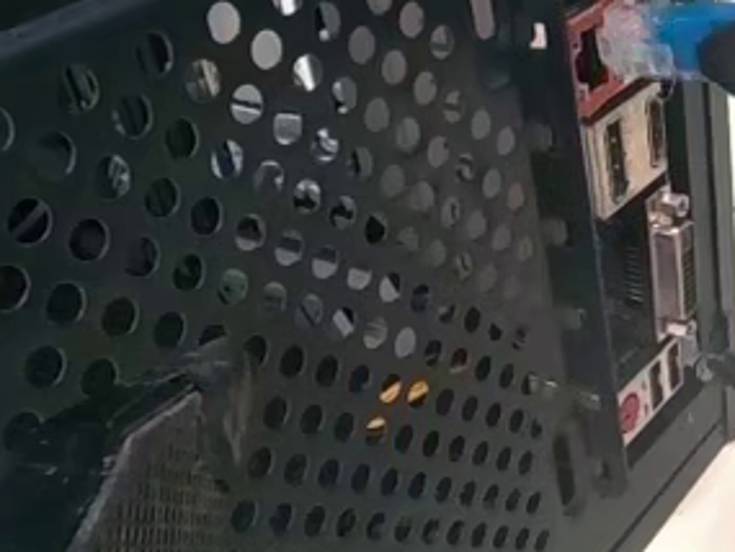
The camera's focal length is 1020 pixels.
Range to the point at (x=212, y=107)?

Depth: 13.0 cm.

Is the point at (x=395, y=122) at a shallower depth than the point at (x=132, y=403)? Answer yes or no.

no

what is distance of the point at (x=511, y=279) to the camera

It's about 18.3 cm away.

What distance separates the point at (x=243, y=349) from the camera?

I'd say 14.1 cm.

